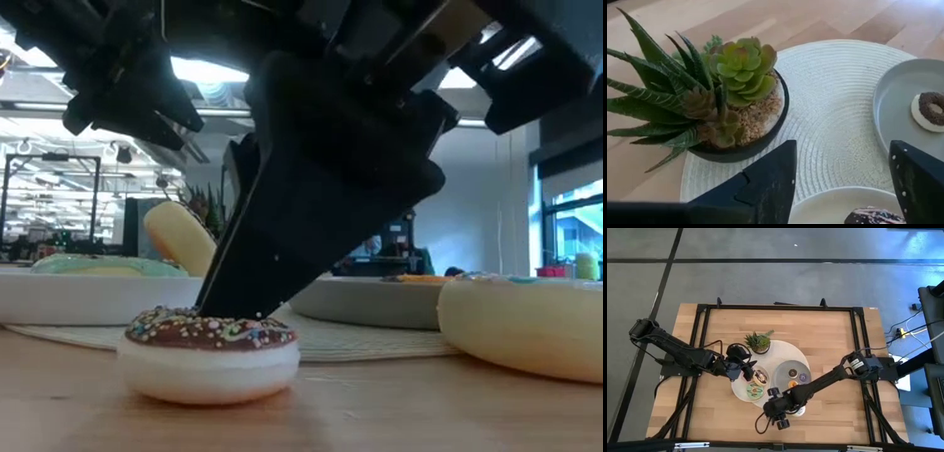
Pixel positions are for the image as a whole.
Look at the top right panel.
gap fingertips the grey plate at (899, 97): 24.0 centimetres
